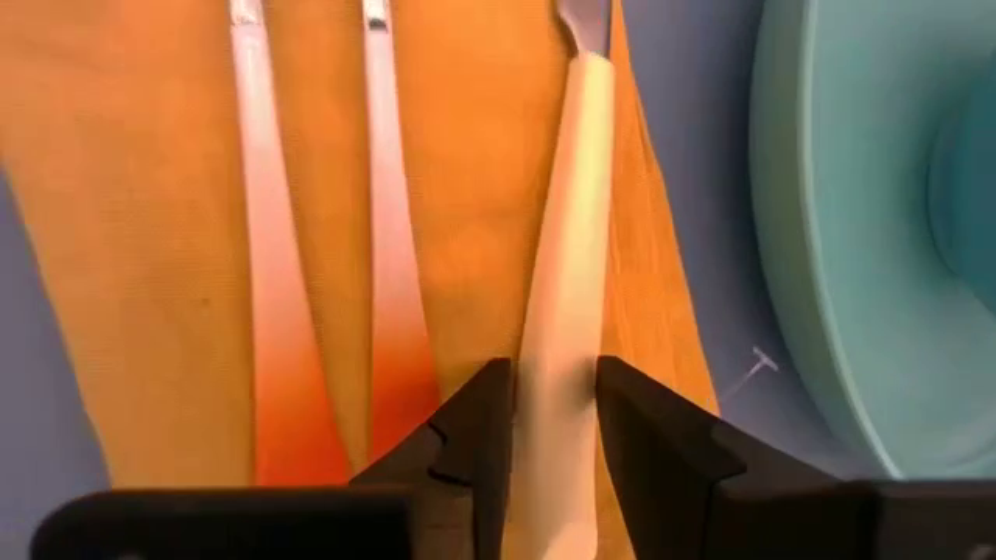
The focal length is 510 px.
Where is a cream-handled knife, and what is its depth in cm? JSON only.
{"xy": [562, 332], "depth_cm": 10.7}
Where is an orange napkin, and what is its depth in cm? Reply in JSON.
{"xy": [119, 133], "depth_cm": 8.4}
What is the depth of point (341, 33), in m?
0.096
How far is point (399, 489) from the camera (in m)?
0.036
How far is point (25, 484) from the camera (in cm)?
8.1
